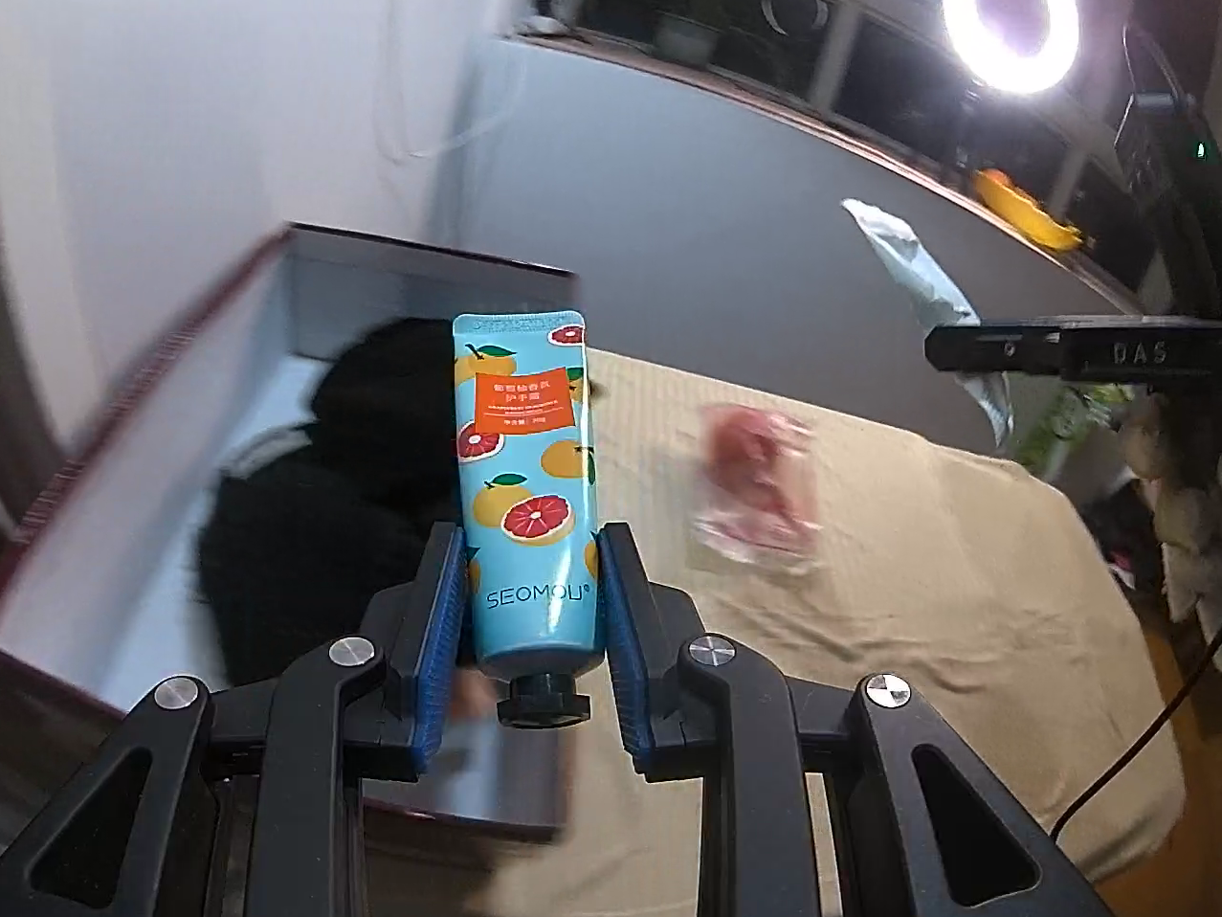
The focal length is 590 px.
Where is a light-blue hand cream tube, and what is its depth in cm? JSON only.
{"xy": [529, 480], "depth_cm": 11.9}
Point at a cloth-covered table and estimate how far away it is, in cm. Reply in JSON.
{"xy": [926, 594], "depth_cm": 31.5}
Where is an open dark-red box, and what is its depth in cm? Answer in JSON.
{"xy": [160, 365], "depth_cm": 21.9}
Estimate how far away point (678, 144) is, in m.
0.68
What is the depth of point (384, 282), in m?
0.36
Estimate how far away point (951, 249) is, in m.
0.68
